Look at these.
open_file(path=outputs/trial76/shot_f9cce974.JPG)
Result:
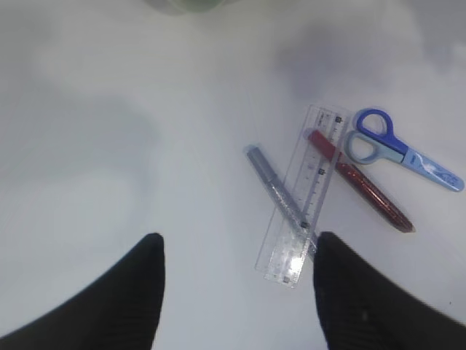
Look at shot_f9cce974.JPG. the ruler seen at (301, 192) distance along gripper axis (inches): 7.7
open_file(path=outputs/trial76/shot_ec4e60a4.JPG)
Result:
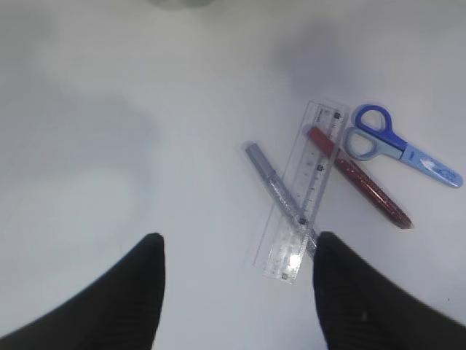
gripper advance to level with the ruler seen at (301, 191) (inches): 7.7
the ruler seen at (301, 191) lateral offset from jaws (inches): right by 2.3
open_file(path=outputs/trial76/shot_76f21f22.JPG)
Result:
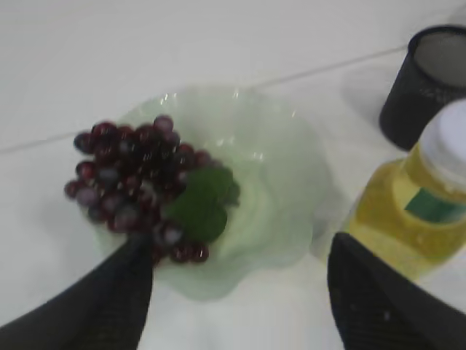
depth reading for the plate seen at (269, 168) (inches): 14.4
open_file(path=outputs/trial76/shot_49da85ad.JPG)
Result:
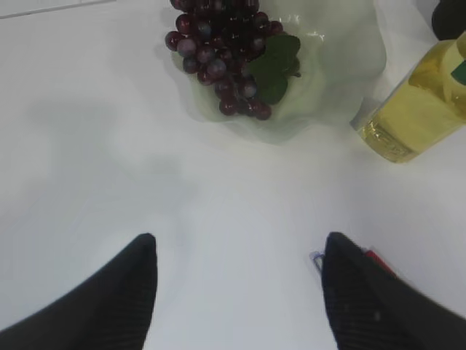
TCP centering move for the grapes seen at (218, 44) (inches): left by 0.7, up by 2.2
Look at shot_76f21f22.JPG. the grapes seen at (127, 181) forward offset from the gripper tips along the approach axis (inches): 6.8
